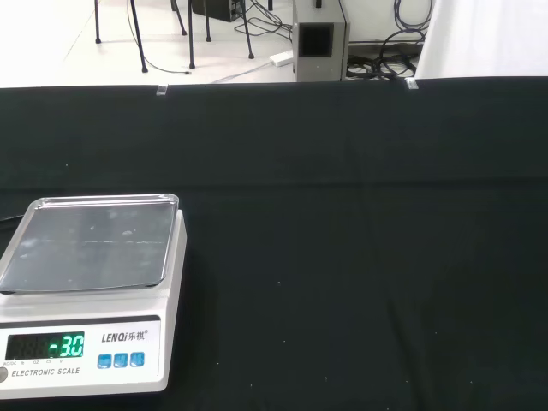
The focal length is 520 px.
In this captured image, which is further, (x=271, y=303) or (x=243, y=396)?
(x=271, y=303)

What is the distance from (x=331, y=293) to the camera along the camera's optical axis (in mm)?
645

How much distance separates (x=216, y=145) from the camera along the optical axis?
892 mm

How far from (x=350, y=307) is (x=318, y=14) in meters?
1.782

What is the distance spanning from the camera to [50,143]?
89.6cm

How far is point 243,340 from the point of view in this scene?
23.36 inches

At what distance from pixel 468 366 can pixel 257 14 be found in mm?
2762

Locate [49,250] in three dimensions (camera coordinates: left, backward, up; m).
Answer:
(0.257, -0.596, -0.050)

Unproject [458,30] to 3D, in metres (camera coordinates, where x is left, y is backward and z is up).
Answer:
(-0.584, -1.694, 0.566)

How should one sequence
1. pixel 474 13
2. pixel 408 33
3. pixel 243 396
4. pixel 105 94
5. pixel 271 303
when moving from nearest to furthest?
pixel 243 396, pixel 271 303, pixel 105 94, pixel 474 13, pixel 408 33

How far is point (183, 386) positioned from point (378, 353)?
213 mm

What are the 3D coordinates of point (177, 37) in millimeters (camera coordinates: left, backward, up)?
(520, -2771, 892)

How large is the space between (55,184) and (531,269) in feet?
2.260

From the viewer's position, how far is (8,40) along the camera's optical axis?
2.728 meters

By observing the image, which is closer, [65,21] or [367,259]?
[367,259]

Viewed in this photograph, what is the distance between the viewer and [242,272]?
671 millimetres

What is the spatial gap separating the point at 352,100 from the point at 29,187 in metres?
0.589

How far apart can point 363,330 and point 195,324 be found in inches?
7.66

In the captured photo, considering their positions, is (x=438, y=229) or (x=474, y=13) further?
(x=474, y=13)

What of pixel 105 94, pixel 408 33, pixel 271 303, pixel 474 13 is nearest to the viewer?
pixel 271 303

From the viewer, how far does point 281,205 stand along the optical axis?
2.530ft

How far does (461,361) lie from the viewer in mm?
573

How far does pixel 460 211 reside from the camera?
30.07 inches
